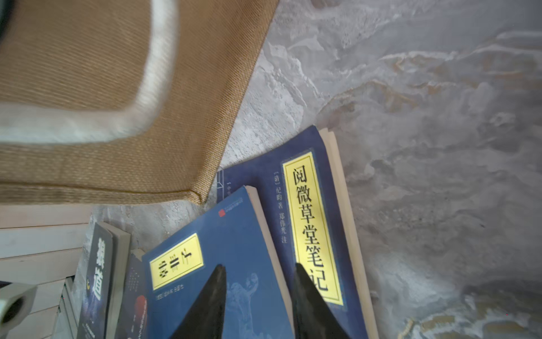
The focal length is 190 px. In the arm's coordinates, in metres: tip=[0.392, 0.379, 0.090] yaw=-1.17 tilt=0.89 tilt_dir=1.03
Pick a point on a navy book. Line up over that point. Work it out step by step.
Navy book: at (226, 238)
Going straight down, the gripper lands at: (303, 257)
Offset right in the picture ≈ -0.069 m
Offset up in the picture ≈ 0.007 m
Picture right, in the arm's axes = (cos(yaw), sin(yaw)) = (cos(-1.17), sin(-1.17)) = (0.390, -0.921)
Picture up, in the arm's axes = (-sin(yaw), cos(yaw)) = (0.921, 0.390)
Move = offset right · picture right + offset up · picture up = -0.069 · (0.390, -0.921) + 0.007 · (0.921, 0.390) = (-0.020, 0.066) m
Target = tip + move = (0.392, 0.379) + (-0.020, 0.066) = (0.372, 0.445) m
Distance to move = √((-0.020)² + 0.066²) = 0.069 m
Lined up before the move (within 0.02 m)? 0.069 ≥ 0.02, so no
